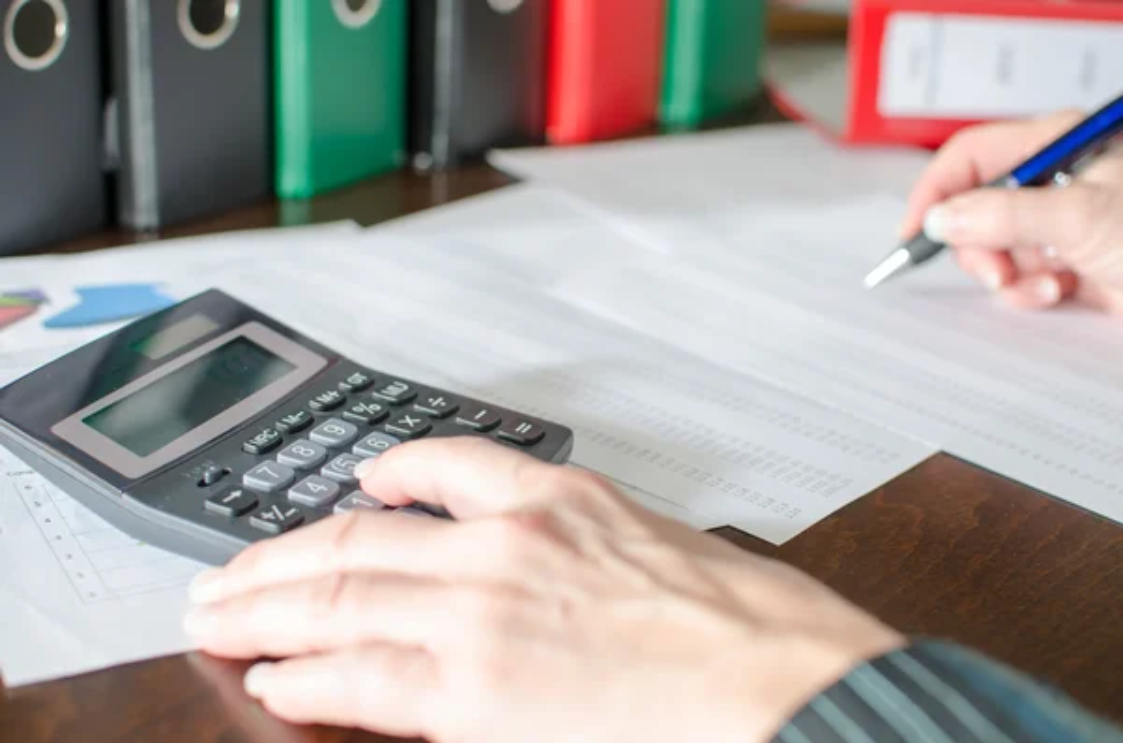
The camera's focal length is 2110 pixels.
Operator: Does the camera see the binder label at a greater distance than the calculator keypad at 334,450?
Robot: yep
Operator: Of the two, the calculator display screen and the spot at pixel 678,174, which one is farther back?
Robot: the spot at pixel 678,174
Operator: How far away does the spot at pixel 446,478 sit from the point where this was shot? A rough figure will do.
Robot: 67cm
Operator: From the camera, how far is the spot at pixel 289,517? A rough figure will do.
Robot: 67cm
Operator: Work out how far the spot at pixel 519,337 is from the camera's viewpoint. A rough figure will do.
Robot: 87cm
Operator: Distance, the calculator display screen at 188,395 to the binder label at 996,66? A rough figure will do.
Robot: 56cm
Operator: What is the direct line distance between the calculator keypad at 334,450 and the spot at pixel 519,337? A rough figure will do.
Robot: 17cm
